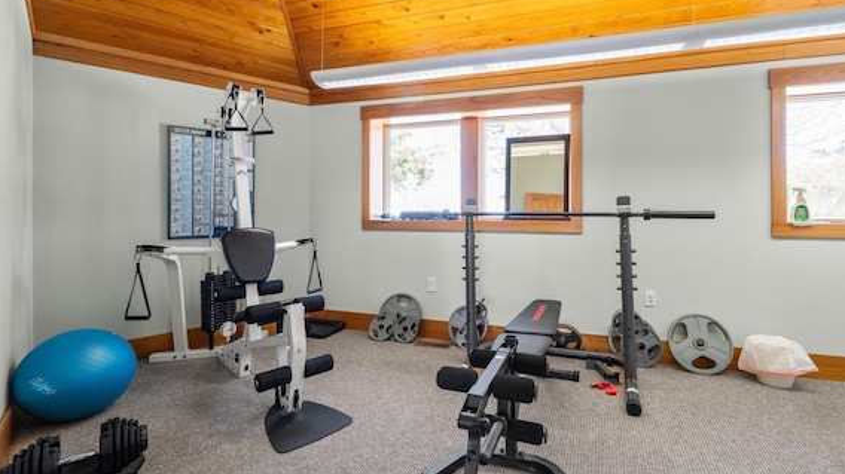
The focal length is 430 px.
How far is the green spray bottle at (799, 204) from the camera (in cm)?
303.3
